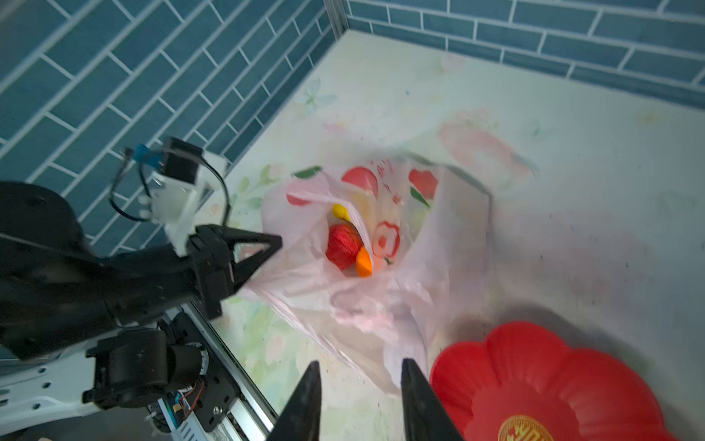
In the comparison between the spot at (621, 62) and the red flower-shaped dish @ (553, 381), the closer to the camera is the red flower-shaped dish @ (553, 381).
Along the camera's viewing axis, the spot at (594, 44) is 0.412 m out.
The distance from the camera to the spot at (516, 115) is 0.452 m.
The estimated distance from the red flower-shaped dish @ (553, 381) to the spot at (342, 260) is 0.298 m.
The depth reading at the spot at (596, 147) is 0.394 m.
